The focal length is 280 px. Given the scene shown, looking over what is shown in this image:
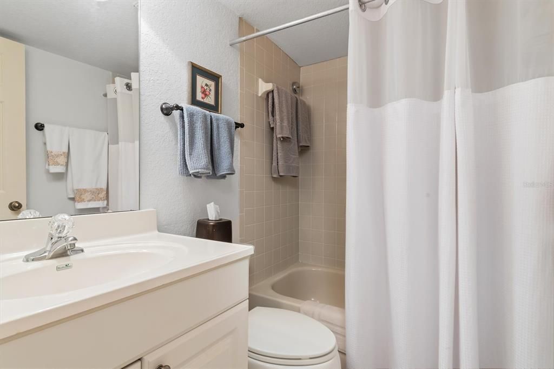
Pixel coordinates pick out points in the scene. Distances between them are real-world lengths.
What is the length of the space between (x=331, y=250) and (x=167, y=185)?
4.76 feet

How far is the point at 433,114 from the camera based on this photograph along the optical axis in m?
1.03

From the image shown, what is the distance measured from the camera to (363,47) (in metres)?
1.14

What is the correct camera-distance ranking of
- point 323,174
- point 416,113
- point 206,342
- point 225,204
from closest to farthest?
point 206,342, point 416,113, point 225,204, point 323,174

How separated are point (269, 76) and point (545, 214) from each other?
160 cm

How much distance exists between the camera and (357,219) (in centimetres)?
113

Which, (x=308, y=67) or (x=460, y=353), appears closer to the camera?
(x=460, y=353)

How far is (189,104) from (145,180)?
413mm

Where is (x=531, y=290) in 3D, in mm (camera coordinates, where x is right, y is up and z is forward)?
(772, -323, 840)

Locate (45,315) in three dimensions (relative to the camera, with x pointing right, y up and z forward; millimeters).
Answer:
(-348, -196, 415)

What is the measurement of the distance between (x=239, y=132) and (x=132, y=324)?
1238 mm

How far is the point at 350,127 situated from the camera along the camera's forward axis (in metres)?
1.14

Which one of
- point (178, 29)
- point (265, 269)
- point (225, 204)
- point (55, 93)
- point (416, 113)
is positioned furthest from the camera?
point (265, 269)

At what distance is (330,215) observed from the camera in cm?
221

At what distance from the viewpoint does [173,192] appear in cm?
123

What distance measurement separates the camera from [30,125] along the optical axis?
806 mm

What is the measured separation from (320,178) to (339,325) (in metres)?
1.19

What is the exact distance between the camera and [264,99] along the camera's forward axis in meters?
1.84

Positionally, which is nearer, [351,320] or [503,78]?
[503,78]

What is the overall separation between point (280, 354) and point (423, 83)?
112 cm

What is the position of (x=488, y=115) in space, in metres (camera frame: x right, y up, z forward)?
(0.73, 0.24, 0.95)

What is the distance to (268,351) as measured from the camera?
3.23ft

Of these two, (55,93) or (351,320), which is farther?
(351,320)
